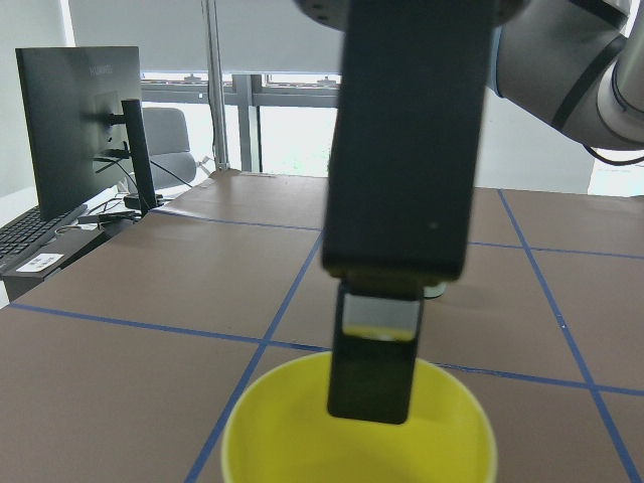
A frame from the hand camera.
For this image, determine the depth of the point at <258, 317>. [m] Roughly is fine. Approx. 0.67 m
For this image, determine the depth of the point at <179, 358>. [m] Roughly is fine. Approx. 0.58 m
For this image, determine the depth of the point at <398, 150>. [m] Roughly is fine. Approx. 0.10 m
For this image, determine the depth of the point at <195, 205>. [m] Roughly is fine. Approx. 1.10 m
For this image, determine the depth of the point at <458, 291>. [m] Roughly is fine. Approx. 0.75 m
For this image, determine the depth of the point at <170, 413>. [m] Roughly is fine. Approx. 0.50 m
